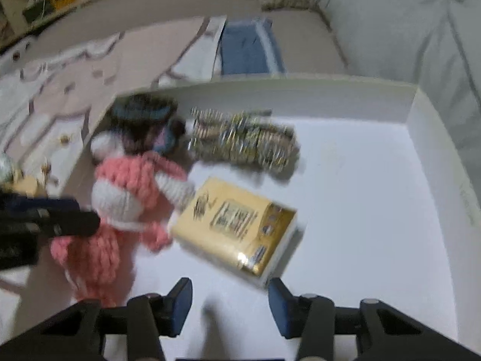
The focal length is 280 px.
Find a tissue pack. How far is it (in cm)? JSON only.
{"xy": [234, 225], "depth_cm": 18.8}
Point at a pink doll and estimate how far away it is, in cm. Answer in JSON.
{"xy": [119, 201], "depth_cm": 19.4}
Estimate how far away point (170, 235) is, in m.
0.22
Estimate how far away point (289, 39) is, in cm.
41.0
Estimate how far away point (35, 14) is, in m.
0.79
